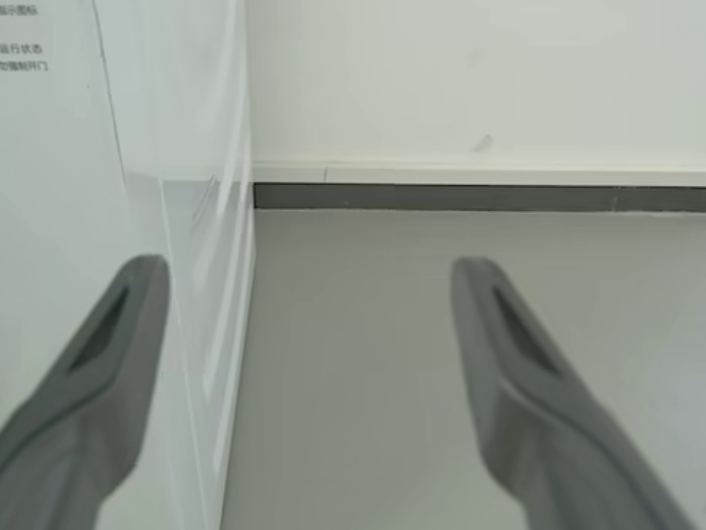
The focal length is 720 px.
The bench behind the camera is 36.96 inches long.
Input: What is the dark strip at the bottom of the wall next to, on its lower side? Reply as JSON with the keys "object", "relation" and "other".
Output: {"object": "dark strip", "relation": "next to", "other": "grey floor"}
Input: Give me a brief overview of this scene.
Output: Two grey gripper fingers reach in from the bottom corners over a bare, smooth grey floor. On the left is a pale panel with some printed Chinese characters and clear plastic film along its edge. At the back, a white wall meets the floor at a dark strip.
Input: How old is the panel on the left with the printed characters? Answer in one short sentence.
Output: I can't tell its age from the photo.
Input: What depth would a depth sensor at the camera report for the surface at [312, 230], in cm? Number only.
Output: 100.2
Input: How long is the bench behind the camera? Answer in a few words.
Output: 36.96 inches
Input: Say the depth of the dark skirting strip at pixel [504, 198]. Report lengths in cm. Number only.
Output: 101.9
